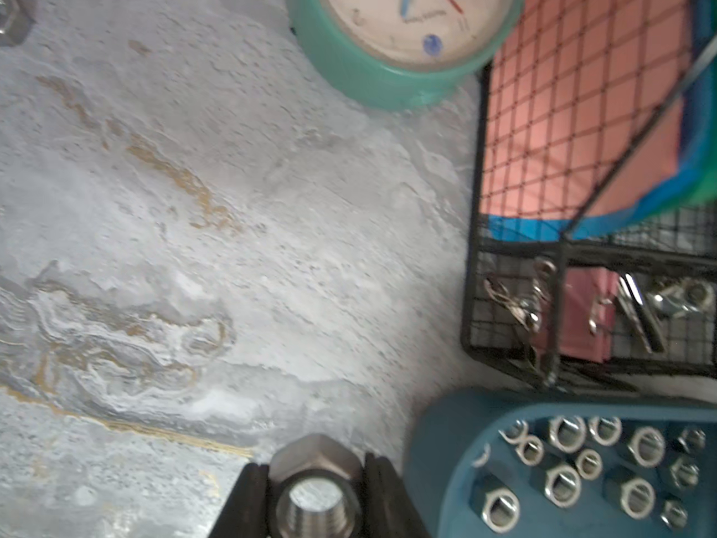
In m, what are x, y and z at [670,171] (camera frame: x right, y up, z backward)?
(0.101, 0.030, -0.135)

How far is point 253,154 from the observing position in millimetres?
199

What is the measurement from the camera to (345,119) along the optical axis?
21.3 cm

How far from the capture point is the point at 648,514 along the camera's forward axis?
0.892 ft

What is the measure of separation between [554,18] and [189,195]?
197 mm

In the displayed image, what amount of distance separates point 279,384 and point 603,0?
21.9 centimetres

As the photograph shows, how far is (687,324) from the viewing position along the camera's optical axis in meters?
0.279

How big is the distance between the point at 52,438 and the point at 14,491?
0.030 m

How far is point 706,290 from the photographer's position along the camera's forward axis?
254mm

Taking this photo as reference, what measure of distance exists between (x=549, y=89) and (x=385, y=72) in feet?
0.249

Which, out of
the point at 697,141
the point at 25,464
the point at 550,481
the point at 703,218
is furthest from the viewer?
the point at 703,218

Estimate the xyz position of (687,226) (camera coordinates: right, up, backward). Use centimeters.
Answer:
(21.7, 2.7, -27.7)

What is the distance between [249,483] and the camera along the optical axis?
8.0 cm

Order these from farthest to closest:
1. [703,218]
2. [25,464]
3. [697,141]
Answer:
[703,218]
[25,464]
[697,141]

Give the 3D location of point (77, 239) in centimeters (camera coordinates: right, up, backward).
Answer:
(-14.5, 1.4, -17.5)

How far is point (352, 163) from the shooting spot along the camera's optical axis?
21.5 cm

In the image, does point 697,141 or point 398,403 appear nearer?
point 697,141

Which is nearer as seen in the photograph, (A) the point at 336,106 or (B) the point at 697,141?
(B) the point at 697,141

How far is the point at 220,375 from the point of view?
19.6cm

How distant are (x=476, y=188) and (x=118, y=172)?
202mm

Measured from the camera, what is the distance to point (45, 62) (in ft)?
0.556

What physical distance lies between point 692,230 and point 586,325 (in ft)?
0.382

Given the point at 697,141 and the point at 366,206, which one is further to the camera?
the point at 366,206
